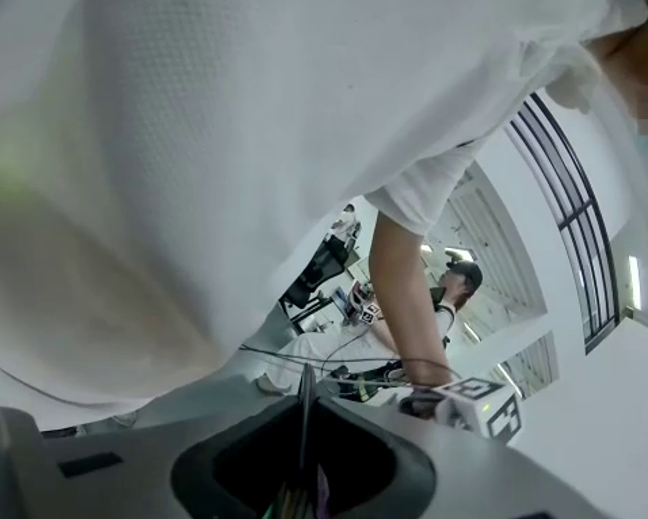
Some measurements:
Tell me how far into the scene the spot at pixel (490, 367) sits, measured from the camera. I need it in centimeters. 150 cm
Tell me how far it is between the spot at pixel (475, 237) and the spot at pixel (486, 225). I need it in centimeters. 46 cm
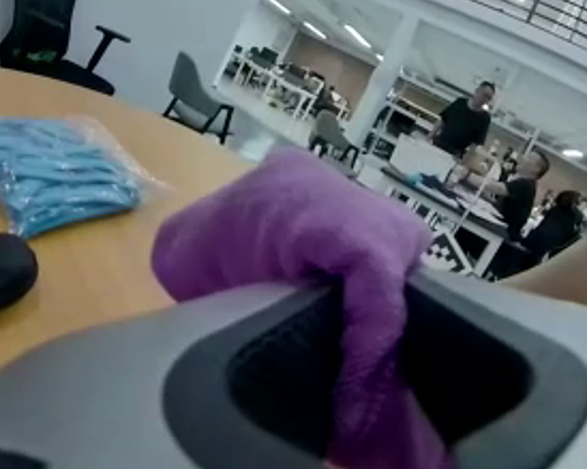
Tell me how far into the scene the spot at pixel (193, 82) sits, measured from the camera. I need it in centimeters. 175 cm
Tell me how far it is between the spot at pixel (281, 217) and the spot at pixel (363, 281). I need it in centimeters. 3 cm
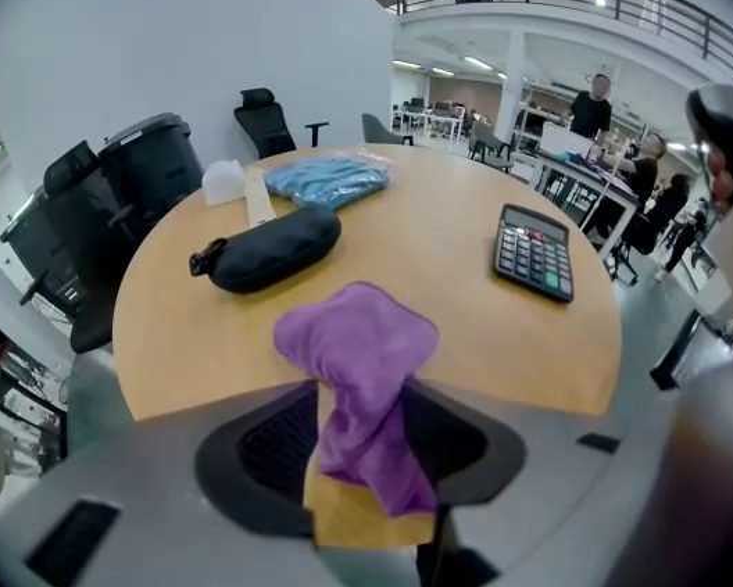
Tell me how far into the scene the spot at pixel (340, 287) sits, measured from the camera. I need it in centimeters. 22 cm
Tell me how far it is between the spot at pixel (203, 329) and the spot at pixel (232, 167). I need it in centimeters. 37 cm
